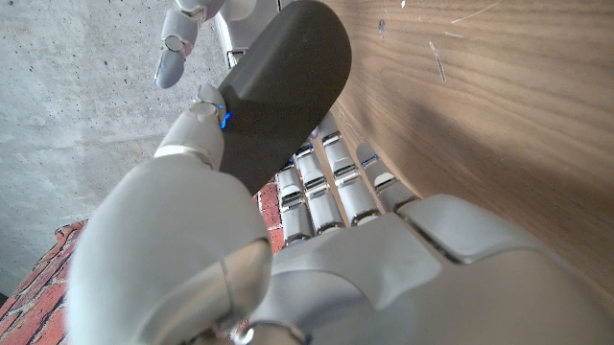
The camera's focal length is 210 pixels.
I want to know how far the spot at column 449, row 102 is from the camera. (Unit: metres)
0.178m
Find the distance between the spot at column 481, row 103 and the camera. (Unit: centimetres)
15.2cm
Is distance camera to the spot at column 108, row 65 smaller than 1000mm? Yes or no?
Yes
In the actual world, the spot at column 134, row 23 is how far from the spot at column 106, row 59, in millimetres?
130mm
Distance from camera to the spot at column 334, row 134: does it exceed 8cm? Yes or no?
Yes
